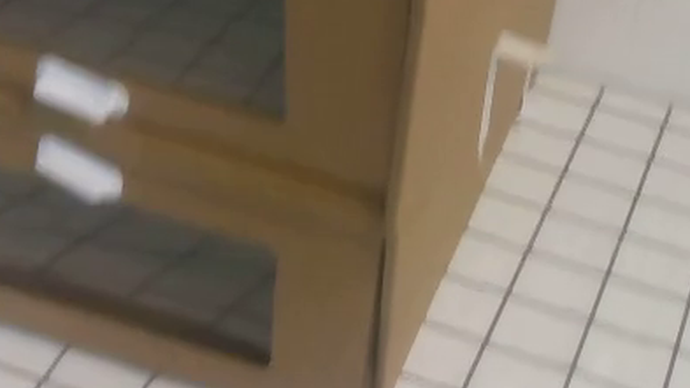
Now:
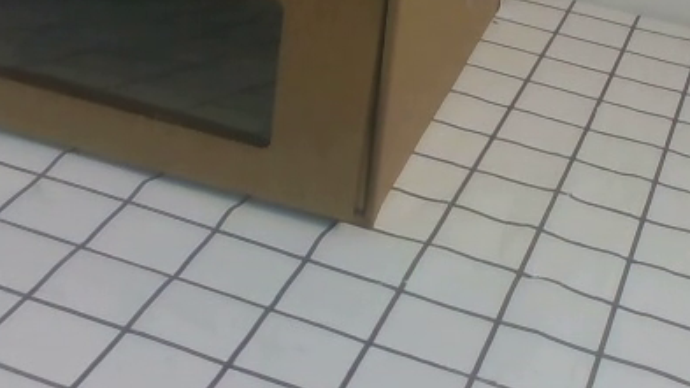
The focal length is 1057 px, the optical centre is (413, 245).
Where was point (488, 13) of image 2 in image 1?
[508, 124]
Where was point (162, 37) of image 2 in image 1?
[156, 262]
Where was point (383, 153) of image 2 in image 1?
[385, 374]
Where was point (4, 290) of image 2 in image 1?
out of view
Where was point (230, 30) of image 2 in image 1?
[224, 265]
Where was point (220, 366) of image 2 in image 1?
out of view
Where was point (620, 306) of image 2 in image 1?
out of view
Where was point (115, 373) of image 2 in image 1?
out of view
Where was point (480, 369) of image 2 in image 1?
out of view
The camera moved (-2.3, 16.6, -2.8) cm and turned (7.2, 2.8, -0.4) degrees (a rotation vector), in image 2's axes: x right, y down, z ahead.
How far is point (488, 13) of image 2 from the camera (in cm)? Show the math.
Match in image 1: (508, 124)
Lens distortion: small
Corrected for the turn = (508, 124) rotated by (-7.2, -2.8, 0.4) degrees = (456, 258)
Parallax in y = 258 - 13 = 245 px
Pixels from centre = 258 - 245 = 13 px
Depth = (focal length × move down - pixels from centre × move ahead) / parallax = (1057 × 16.6 - 13 × (-2.8)) / 245 = (17546.2 - (-36.4)) / 245 = 17582.6 / 245 = 71.8 cm
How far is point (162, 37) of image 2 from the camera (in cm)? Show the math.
Match in image 1: (156, 262)
Lens distortion: small
Corrected for the turn = (156, 262) rotated by (-7.2, -2.8, 0.4) degrees = (97, 395)
Parallax in y = 395 - 37 = 358 px
Pixels from centre = 395 - 245 = 150 px
Depth = (focal length × move down - pixels from centre × move ahead) / parallax = (1057 × 16.6 - 150 × (-2.8)) / 358 = (17546.2 - (-420)) / 358 = 17966.2 / 358 = 50.2 cm
